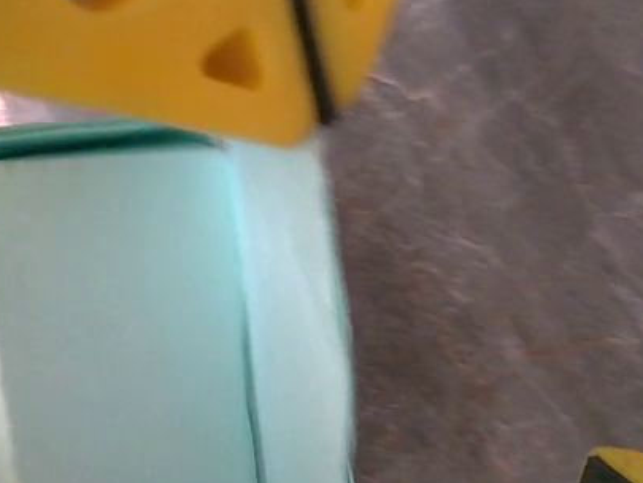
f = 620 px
Report the depth value at the paper box at (116,393). Tell me briefly.
9.1 centimetres.

What is the depth value of pixel (356,442)? Tell me briefly.
Around 17.7 centimetres.

the camera and pixel (486,215) less than 8 centimetres apart? (Y/N)
N.

